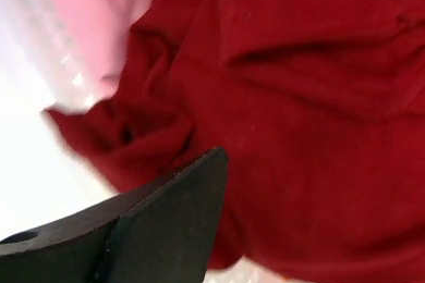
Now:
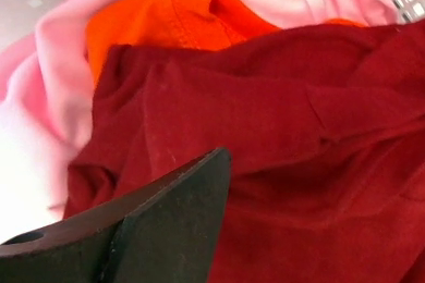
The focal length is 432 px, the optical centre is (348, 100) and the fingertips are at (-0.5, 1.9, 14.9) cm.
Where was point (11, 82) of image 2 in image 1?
out of view
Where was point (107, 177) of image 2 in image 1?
[166, 49]
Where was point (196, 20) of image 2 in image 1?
out of view
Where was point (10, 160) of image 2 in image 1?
[70, 22]
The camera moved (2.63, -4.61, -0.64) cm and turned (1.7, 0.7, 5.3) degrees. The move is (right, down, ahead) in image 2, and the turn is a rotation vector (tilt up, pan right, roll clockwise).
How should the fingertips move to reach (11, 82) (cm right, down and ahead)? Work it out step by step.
Same point in image 1: out of view, so can't triangulate
Estimated depth ≈ 20.2 cm
Right of the camera ≈ -16.0 cm
Down from the camera ≈ -0.9 cm
Offset = (right, down, depth) − fingertips = (-16.0, -0.9, 20.2) − (-0.5, 1.9, 14.9) = (-15.5, -2.8, 5.3) cm
Is that point where the fingertips would close? no
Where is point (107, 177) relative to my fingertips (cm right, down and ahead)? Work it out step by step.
Same point in image 1: (166, 49)
Lens distortion: small
Without the rotation = (166, 49) rotated by (-1.7, -0.7, -5.3) degrees = (157, 79)
Parallax in y = 79 − 177 = -98 px
Pixels from centre = 79 − 100 = -21 px
Depth = (focal length × move down − pixels from centre × move ahead) ÷ parallax = (432 × (-4.61) − (-21) × (-0.64)) ÷ (-98) = (-1991.52 − 13.44) ÷ (-98) = -2004.96 ÷ (-98) = 20.5 cm
Right of the camera = (x − centre x) × depth ÷ focal length = (107 − 348) × 20.5 ÷ 432 = -11.4 cm
Down from the camera = (y − centre y) × depth ÷ focal length = (177 − 100) × 20.5 ÷ 432 = 3.7 cm
Offset = (right, down, depth) − fingertips = (-11.4, 3.7, 20.5) − (-0.5, 1.9, 14.9) = (-10.9, 1.8, 5.6) cm
Is that point where the fingertips would close? no
